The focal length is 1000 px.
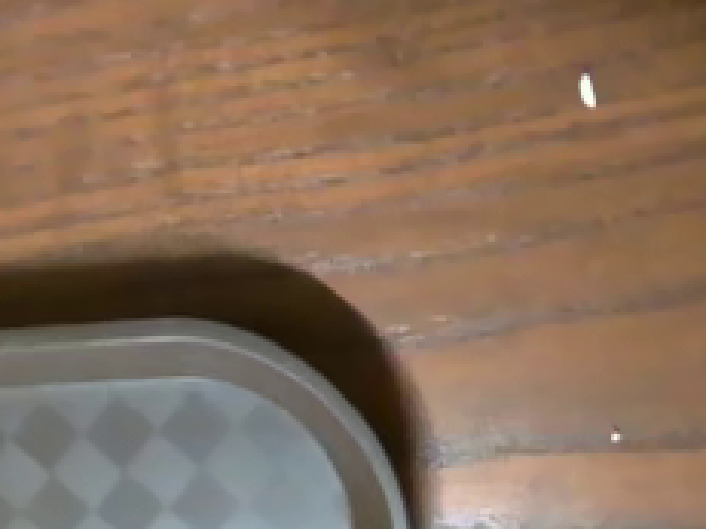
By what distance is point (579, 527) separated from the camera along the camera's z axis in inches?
8.11

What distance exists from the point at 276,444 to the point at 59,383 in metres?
0.050

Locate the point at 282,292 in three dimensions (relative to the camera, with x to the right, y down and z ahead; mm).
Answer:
(-15, 6, 211)

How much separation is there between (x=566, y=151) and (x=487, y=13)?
31mm

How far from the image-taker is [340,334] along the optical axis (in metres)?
0.210

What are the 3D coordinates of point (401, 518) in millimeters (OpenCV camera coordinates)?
(10, 52, 201)

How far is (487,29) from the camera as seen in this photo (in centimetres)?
20.1

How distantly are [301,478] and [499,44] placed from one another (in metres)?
0.098

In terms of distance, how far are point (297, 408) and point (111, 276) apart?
50 mm

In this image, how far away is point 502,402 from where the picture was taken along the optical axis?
0.677ft

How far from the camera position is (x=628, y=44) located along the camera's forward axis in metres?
0.198

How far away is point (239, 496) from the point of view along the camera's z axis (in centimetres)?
21.2

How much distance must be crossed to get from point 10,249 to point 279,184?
63mm

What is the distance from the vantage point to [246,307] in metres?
0.212

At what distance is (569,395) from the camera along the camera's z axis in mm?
204

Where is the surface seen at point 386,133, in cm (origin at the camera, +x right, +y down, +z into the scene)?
(0.7, -2.6, 20.5)

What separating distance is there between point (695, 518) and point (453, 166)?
3.45 inches

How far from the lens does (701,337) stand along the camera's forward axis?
0.200 metres
